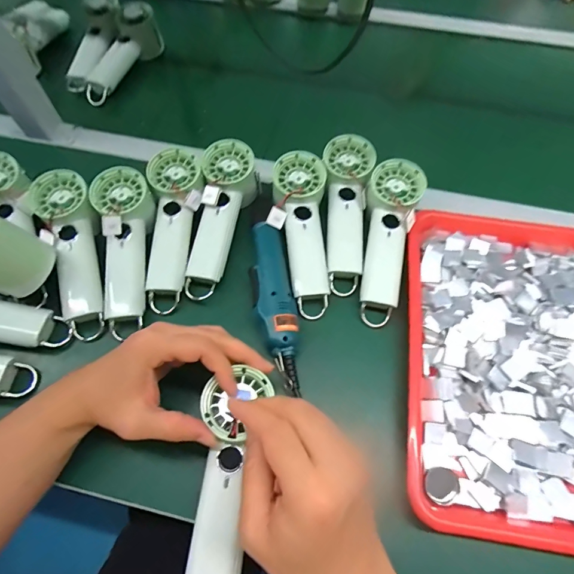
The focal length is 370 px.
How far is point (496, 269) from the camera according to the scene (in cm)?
43.0

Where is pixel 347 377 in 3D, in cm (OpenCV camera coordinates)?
(6.6, 9.8, 39.9)

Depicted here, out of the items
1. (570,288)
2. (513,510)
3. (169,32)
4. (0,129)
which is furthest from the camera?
(169,32)

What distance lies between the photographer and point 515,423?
35.3 cm

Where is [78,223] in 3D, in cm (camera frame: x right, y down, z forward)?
(-23.9, -7.2, 42.3)

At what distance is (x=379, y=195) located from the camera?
1.418 ft

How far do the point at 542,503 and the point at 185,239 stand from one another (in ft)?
1.435

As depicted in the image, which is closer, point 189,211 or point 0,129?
point 189,211

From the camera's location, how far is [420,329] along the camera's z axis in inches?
15.37

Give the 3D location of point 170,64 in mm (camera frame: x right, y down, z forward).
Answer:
(-254, -483, 801)

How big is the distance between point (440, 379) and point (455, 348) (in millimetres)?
38

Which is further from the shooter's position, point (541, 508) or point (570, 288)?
point (570, 288)

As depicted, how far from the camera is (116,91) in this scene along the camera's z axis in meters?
0.608

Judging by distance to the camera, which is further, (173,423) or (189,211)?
(189,211)

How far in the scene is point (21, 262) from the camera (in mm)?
400

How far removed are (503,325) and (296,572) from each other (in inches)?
12.26

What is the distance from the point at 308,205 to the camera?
43.6 cm

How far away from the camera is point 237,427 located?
312 mm

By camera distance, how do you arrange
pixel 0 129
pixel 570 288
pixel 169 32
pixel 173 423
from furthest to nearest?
1. pixel 169 32
2. pixel 0 129
3. pixel 570 288
4. pixel 173 423

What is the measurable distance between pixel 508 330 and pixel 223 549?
13.37 inches

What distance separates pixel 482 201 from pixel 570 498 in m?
0.361

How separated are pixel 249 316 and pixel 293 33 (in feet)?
2.168

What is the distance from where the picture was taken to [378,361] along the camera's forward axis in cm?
39.9
